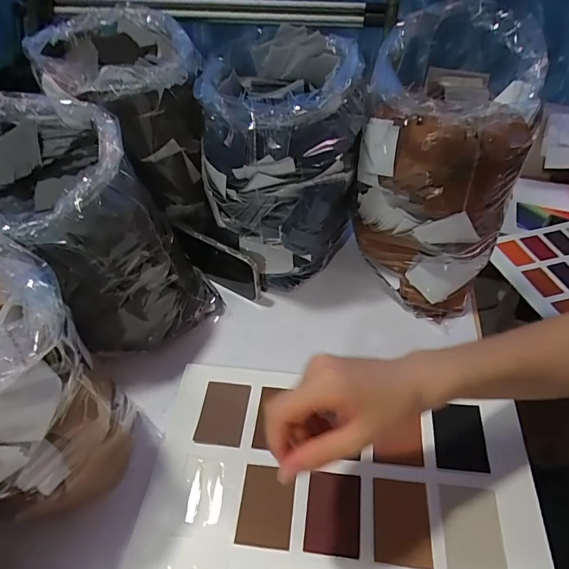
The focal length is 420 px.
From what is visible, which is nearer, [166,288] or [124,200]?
[124,200]

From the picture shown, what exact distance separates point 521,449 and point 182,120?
19.42 inches

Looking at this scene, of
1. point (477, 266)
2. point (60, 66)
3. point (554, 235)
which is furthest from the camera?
point (554, 235)

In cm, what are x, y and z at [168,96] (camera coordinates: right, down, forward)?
(-12.7, -20.5, 46.2)

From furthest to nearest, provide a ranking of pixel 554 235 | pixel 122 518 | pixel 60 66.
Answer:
1. pixel 554 235
2. pixel 60 66
3. pixel 122 518

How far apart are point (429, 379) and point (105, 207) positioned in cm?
30.9

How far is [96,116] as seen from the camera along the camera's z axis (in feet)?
1.340

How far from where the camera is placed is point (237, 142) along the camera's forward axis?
403mm

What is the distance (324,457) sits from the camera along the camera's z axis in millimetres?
269

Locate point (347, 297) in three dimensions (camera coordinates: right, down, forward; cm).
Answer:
(8.5, 1.7, 56.5)

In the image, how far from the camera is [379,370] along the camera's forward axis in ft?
0.962

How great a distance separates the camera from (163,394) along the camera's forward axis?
0.466m

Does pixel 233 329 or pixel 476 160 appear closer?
pixel 476 160

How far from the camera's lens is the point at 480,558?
352 millimetres

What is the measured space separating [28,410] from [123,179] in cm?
21.8

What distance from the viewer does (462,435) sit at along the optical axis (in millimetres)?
406

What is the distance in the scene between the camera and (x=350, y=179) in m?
0.493

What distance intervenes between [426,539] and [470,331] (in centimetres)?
23.9

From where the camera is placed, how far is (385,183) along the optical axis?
445 mm

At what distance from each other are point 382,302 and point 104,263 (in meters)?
0.337

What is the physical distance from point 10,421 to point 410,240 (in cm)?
40.6

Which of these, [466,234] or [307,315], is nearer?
[466,234]

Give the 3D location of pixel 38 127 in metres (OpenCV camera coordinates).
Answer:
(-0.249, -0.159, 0.428)
